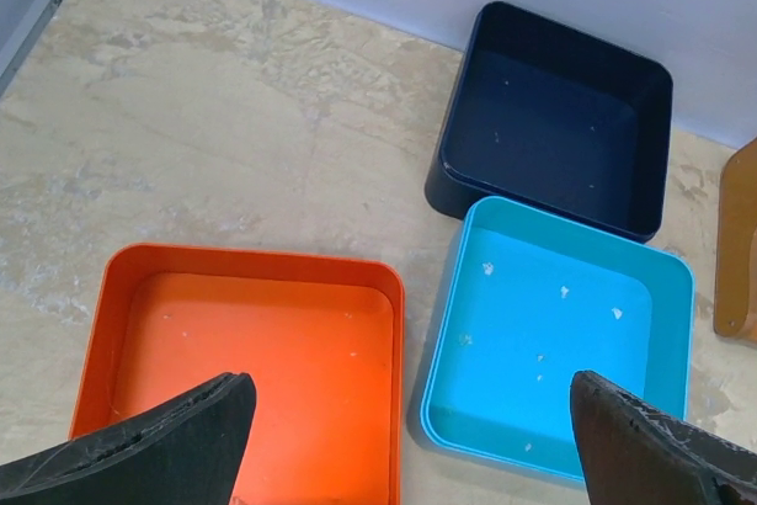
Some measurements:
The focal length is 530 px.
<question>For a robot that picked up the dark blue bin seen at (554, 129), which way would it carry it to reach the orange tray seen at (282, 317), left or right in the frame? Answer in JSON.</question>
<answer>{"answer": "left"}</answer>
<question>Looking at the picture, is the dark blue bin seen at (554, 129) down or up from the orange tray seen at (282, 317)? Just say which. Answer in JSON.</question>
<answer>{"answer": "up"}</answer>
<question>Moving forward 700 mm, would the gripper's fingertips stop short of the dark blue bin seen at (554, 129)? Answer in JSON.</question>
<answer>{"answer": false}</answer>
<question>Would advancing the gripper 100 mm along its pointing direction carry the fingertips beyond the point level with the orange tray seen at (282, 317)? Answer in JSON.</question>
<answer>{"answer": false}</answer>
